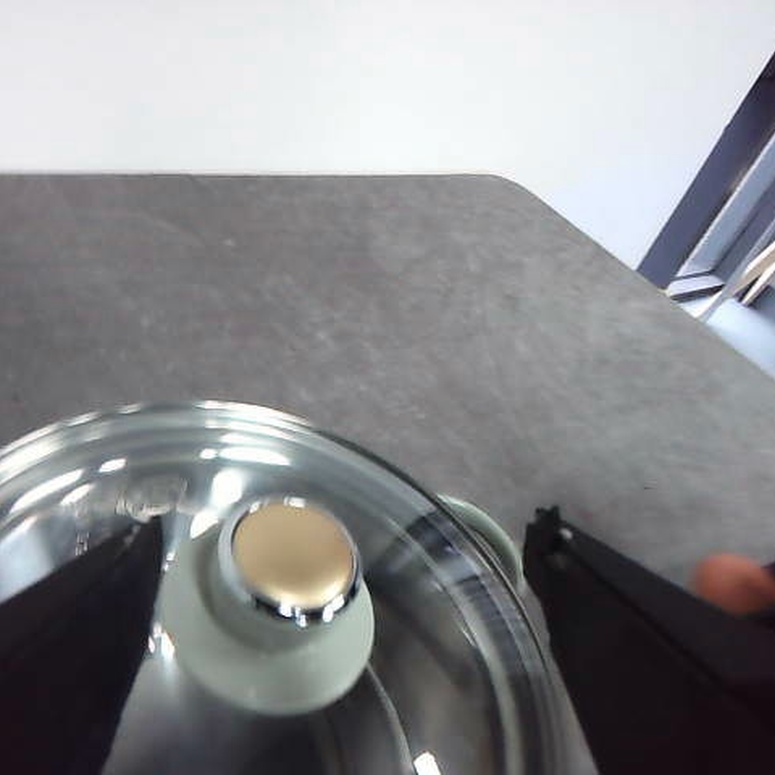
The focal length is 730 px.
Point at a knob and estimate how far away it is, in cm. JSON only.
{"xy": [293, 561], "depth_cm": 22.3}
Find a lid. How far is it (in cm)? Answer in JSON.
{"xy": [60, 519], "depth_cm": 29.9}
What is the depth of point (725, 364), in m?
0.85
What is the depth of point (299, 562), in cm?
22.4
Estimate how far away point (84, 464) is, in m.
0.31
